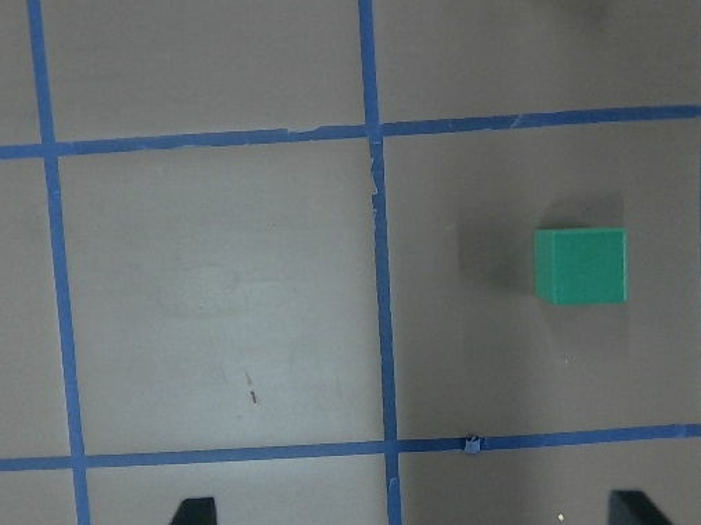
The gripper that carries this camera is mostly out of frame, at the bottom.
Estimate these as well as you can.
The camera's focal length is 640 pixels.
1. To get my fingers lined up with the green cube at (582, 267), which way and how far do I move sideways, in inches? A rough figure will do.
Right 5 in
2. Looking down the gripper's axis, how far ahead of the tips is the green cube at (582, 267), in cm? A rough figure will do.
Approx. 27 cm
